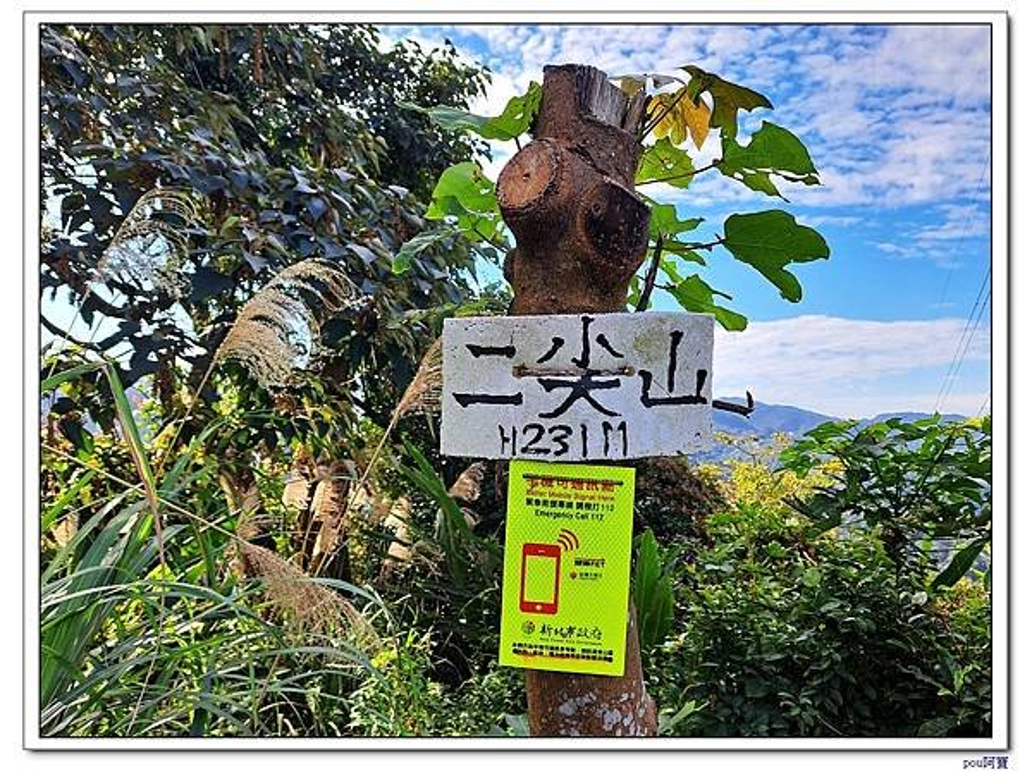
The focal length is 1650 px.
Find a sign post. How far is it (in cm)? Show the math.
Position in the image: (577, 380)
Edge pixels: (571, 731), (577, 66)
Apparent size = √((577 - 571)² + (731 - 66)²) = 665 px
Actual size ≈ 100.0 cm
Depth = focal length · actual size / apparent size = 1650 · 100.0 / 665 = 248.1 cm
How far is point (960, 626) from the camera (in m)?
3.565
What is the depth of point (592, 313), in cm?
246.5
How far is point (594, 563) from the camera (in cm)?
251.9
